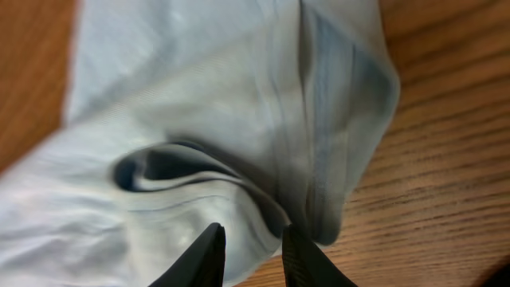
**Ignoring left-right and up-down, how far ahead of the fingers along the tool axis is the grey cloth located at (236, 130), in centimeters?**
It's 4.3 centimeters.

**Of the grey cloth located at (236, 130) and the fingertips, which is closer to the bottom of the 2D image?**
The fingertips are closer to the bottom edge than the grey cloth located at (236, 130).

